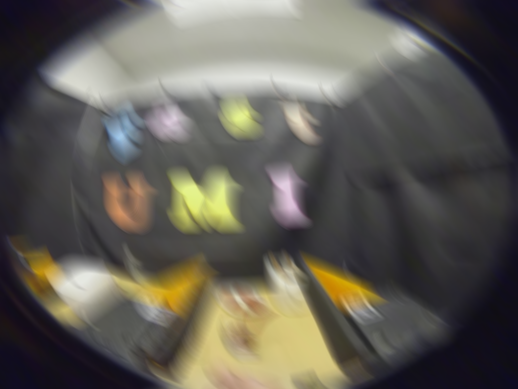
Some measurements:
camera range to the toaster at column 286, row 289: 54 centimetres
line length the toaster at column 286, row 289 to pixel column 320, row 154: 86 centimetres
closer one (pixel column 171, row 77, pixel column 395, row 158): Pixel column 395, row 158
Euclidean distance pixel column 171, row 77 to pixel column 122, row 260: 182 centimetres
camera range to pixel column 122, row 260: 76 centimetres
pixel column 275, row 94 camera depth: 106 centimetres
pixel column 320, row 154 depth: 100 centimetres
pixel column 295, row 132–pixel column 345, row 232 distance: 78 centimetres
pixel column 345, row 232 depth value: 96 centimetres
